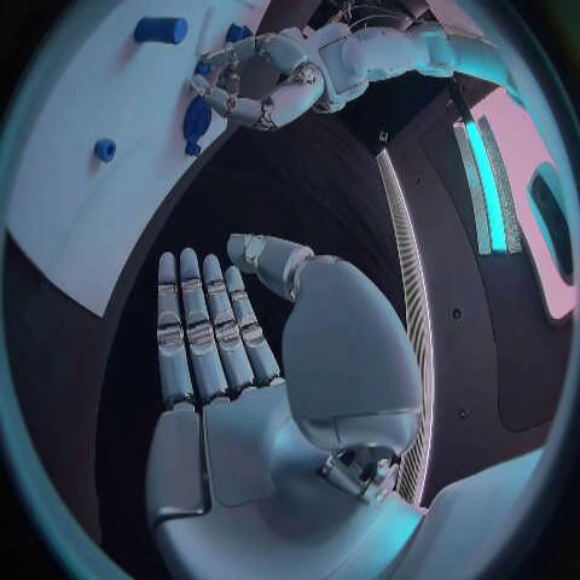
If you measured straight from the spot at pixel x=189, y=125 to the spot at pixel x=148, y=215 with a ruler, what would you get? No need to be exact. approx 117 mm
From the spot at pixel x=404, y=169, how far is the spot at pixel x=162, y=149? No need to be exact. ~2740 mm
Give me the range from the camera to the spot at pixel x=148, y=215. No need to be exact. Roughly 171 mm from the viewpoint.
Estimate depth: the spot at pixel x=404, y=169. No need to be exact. The depth is 1723 mm.
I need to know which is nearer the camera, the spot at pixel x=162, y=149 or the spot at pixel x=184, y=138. The spot at pixel x=162, y=149, I think.
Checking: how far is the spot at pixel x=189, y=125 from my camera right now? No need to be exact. I'd say 153 mm.
